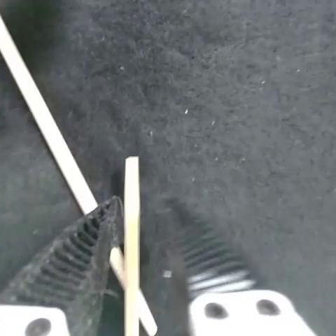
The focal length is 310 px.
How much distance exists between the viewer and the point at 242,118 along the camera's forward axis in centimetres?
15.0

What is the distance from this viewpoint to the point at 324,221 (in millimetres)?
164

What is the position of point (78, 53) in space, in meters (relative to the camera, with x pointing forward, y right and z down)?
(0.131, -0.037, -0.048)

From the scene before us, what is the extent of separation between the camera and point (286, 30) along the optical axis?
15.3 centimetres

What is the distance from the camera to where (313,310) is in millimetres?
165

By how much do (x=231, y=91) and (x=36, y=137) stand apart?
0.292 ft

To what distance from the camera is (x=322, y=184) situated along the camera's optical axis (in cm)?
16.3

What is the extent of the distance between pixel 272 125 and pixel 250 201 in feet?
0.125

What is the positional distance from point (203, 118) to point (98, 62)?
5.2cm

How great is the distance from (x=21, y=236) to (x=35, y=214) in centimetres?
1.1

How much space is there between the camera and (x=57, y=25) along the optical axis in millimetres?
129

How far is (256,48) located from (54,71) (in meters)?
0.092

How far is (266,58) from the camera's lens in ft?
0.496

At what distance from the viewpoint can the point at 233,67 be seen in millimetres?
147

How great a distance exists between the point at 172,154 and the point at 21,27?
0.265 feet

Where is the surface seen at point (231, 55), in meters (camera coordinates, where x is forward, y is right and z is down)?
(0.147, 0.029, -0.052)

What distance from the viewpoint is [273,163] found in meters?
0.155

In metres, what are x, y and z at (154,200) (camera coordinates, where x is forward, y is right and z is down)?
(0.142, -0.006, 0.014)
